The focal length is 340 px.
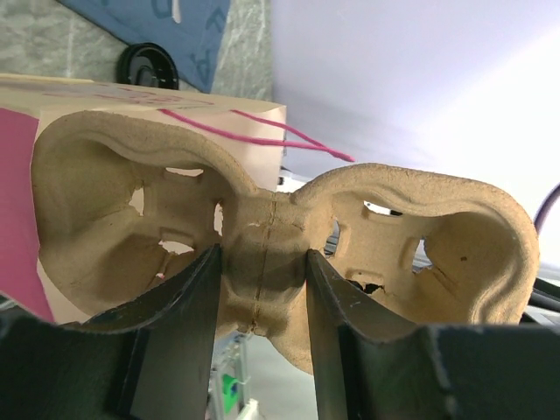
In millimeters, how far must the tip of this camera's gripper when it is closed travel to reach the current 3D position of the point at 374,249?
60

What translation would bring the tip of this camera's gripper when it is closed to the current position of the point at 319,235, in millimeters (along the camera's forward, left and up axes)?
(2, -24, 7)

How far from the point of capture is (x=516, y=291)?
5.30 inches

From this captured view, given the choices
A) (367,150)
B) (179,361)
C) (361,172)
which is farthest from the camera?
(367,150)

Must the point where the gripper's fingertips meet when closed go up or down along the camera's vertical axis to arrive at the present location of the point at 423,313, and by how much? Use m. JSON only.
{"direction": "down", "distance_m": 0.033}

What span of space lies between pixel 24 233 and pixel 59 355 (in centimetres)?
14.2

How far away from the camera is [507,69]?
60.8 cm

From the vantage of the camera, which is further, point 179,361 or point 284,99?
point 284,99

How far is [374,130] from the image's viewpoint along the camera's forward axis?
772 millimetres

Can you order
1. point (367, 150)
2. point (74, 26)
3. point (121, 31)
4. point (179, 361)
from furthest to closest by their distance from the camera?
point (367, 150)
point (121, 31)
point (74, 26)
point (179, 361)

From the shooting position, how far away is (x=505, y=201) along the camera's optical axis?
0.411 feet

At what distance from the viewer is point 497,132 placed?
0.657m

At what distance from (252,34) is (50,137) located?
648 millimetres

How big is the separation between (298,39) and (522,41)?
429 millimetres

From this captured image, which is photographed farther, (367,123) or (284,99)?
(284,99)

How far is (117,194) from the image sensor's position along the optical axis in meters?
0.169

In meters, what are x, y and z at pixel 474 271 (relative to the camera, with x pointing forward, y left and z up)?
(0.146, -0.084, -0.026)

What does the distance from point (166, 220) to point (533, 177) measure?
2.427 feet

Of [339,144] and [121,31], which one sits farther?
[339,144]

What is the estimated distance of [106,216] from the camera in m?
0.168

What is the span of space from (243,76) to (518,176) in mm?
584

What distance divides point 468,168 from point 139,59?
0.645 metres

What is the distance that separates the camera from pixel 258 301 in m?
0.150

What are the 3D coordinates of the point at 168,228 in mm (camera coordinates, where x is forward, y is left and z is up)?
(176, 57, -8)

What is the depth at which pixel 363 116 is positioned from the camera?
770mm

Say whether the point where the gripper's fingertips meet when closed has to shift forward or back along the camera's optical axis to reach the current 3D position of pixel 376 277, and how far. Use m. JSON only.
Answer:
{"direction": "forward", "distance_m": 0.030}

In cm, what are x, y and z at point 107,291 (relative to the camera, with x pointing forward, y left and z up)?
(16.4, 8.3, -3.8)
